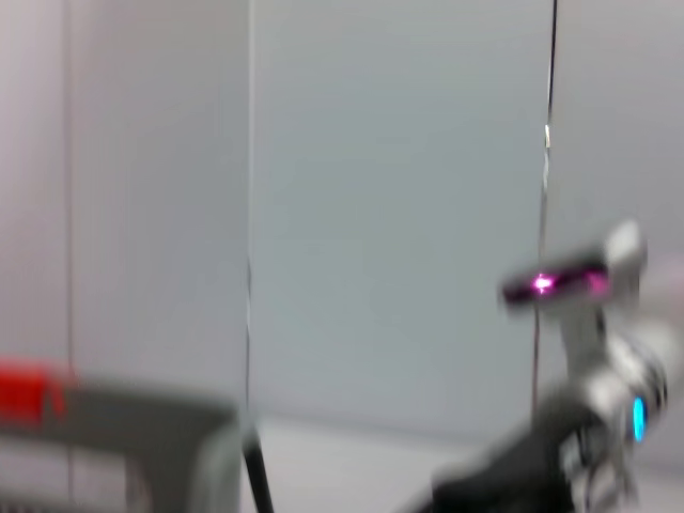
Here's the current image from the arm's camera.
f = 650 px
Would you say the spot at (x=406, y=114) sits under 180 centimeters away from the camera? Yes.
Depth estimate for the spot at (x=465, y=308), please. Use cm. Approximately 85.7 centimeters.
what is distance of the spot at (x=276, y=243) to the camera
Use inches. It's roughly 36.2 inches from the lens.
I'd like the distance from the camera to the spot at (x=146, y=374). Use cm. 66.8 centimeters from the camera.
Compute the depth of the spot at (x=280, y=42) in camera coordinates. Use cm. 89.3 centimeters, roughly.
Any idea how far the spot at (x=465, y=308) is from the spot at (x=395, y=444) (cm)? I'd say 20.8 centimeters.
